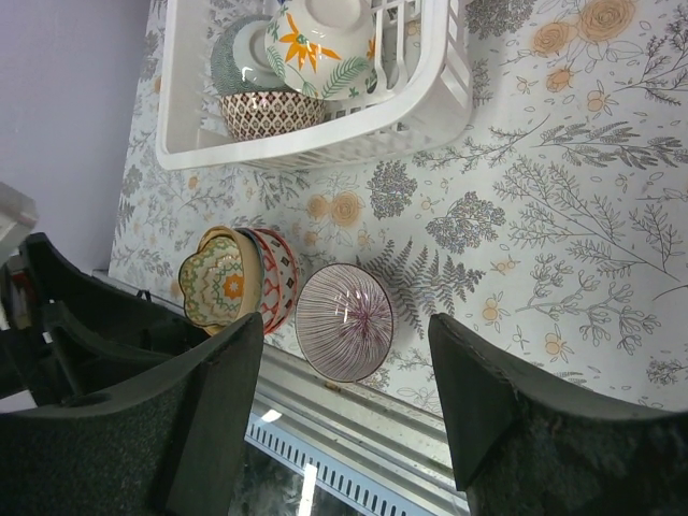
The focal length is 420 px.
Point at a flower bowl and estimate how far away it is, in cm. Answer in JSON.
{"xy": [345, 314], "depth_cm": 45.1}
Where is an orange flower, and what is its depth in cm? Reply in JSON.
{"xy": [302, 47], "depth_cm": 38.2}
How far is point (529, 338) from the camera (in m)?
0.36
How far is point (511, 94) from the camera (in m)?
0.38
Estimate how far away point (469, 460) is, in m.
0.11
